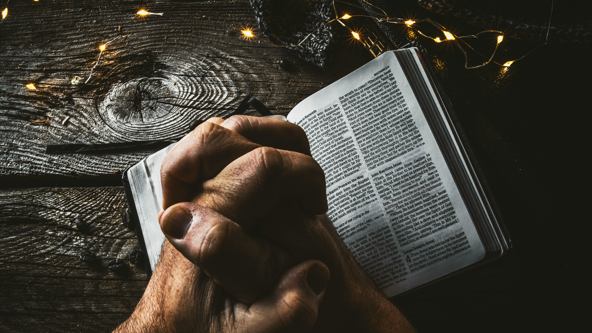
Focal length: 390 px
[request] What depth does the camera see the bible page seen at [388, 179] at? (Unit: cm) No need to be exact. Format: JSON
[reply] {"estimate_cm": 26}
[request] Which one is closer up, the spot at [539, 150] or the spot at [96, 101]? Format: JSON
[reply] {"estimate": "spot at [539, 150]"}
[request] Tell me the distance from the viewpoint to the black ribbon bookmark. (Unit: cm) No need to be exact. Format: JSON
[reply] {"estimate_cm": 31}
